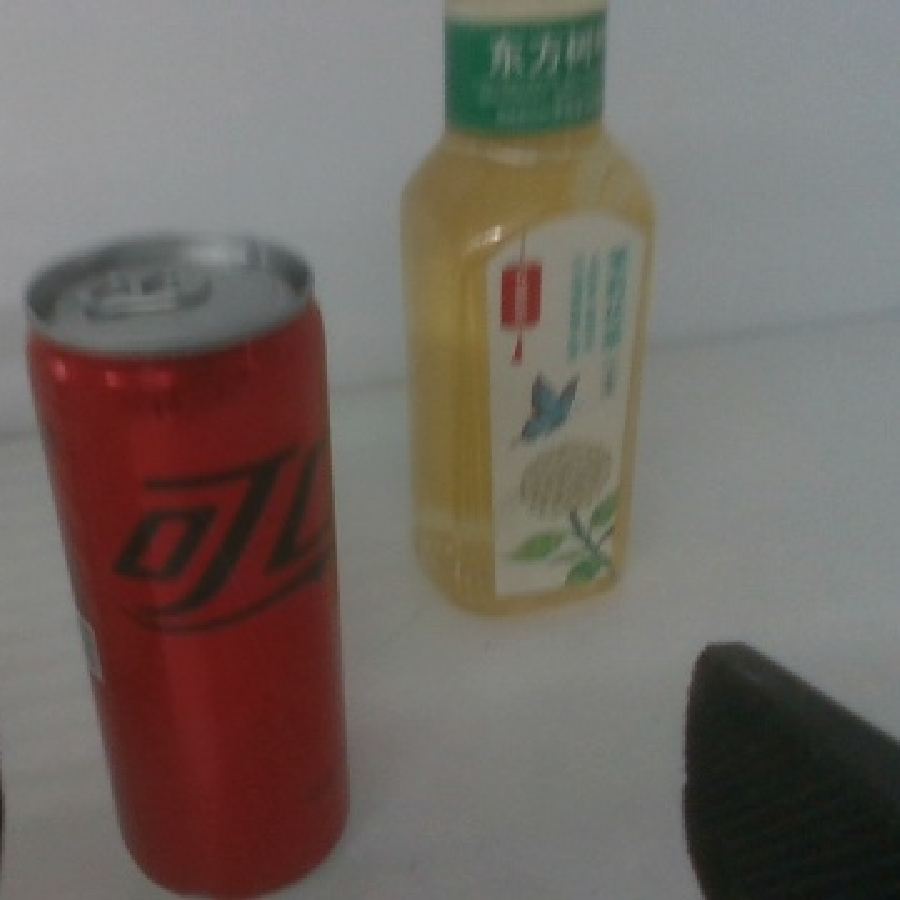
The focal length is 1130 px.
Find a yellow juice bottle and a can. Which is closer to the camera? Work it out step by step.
Yellow juice bottle: pixel (536, 338), depth: about 30.4 cm
Can: pixel (193, 641), depth: about 22.2 cm
Compare the depths: 22.2 < 30.4
Closer: can
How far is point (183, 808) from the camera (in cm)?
25.5
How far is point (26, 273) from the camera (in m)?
0.44
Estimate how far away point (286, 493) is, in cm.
21.2
